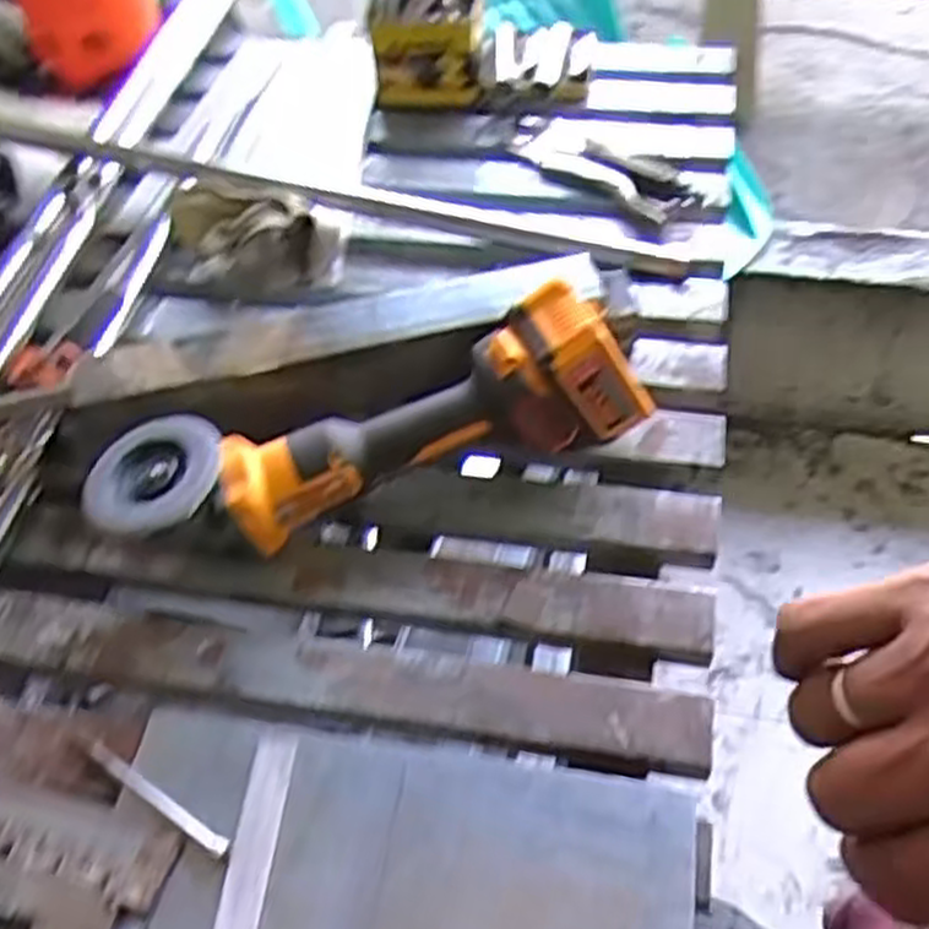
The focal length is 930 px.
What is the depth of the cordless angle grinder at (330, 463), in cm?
65.4
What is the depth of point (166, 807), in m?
0.562
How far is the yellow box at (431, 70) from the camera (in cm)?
97.3
